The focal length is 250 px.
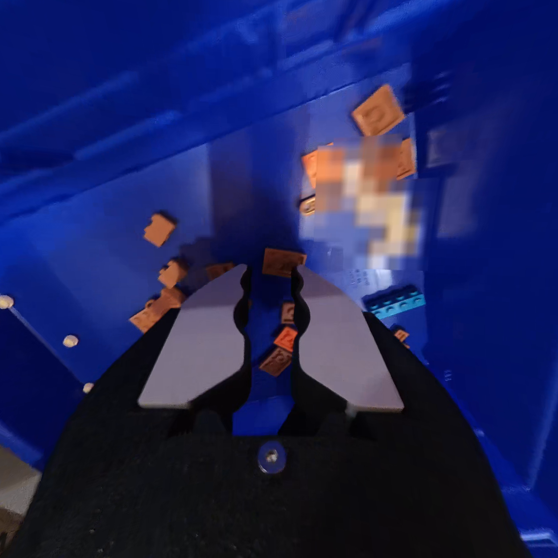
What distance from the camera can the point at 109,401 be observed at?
0.201ft

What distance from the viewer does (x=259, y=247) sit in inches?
5.74

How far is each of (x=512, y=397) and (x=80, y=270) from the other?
23.6cm

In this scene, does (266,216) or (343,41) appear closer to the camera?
(343,41)

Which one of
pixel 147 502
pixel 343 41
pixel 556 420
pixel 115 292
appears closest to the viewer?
pixel 147 502

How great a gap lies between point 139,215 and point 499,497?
168 mm

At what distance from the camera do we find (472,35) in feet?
0.265

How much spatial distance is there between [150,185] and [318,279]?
0.326 feet

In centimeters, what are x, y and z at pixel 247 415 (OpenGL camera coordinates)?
(-2.5, -11.0, -19.6)

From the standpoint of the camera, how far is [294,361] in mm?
76

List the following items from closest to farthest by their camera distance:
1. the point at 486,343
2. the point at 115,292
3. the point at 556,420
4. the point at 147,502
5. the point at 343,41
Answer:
the point at 147,502 → the point at 343,41 → the point at 556,420 → the point at 486,343 → the point at 115,292

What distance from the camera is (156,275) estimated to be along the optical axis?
152mm

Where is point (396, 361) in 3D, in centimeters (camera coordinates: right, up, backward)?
(3.6, -2.5, -7.7)

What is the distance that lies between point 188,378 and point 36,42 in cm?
7.0

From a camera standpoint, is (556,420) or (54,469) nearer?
(54,469)

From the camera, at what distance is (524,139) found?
0.249 feet

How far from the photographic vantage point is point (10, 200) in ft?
0.322

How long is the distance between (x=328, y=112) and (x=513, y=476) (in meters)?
0.200

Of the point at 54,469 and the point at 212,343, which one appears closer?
the point at 54,469

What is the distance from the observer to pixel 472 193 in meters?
0.100

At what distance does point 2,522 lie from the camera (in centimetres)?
136.8

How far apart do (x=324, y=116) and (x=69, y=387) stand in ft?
0.811

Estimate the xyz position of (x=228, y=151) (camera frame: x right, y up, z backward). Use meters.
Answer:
(-0.025, 0.063, -0.124)
